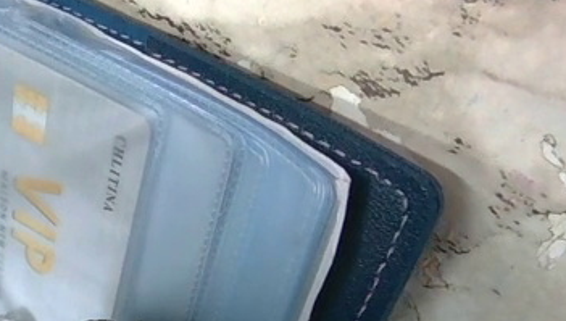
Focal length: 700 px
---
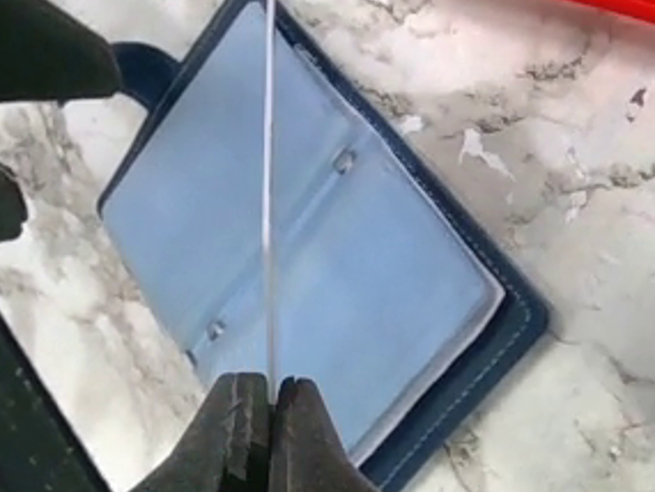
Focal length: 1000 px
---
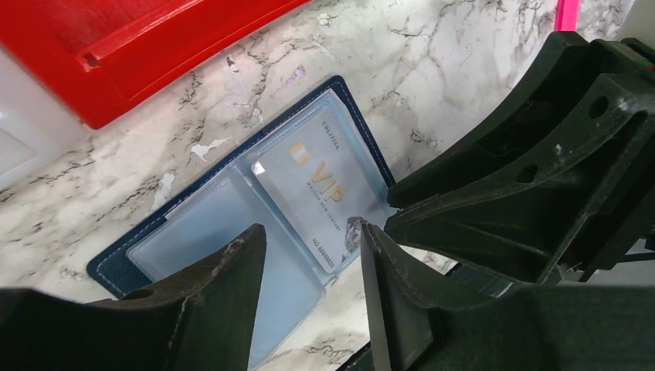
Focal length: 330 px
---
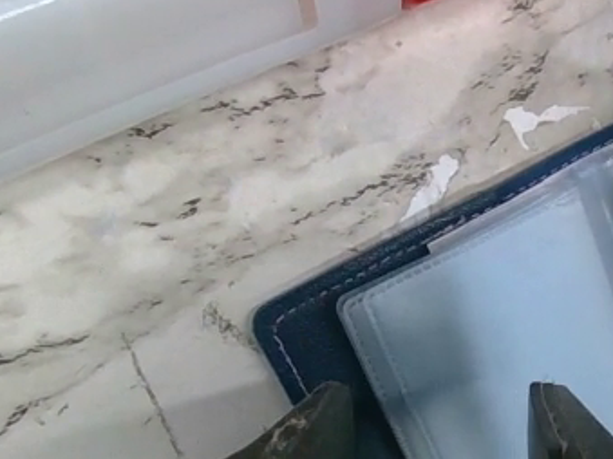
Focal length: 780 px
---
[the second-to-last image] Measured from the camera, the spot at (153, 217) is 0.157 meters away.
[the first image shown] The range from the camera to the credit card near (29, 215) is 0.146 meters.
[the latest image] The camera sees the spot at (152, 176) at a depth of 0.157 meters.
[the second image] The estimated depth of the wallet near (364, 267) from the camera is 0.274 meters.
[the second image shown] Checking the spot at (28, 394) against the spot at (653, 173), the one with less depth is the spot at (653, 173).
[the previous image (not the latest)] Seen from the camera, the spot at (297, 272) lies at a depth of 0.194 meters.
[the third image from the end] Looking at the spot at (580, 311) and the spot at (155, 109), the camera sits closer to the spot at (580, 311).
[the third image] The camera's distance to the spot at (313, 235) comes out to 0.197 meters.
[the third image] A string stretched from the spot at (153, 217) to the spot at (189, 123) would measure 0.048 meters.
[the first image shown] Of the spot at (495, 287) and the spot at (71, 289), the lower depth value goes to the spot at (495, 287).
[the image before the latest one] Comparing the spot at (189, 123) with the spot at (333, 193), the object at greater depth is the spot at (333, 193).
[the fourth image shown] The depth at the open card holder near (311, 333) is 0.161 meters.
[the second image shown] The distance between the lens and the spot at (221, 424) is 0.117 meters.
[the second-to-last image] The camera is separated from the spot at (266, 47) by 0.174 meters.
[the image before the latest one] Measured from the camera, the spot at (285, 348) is 0.209 meters away.
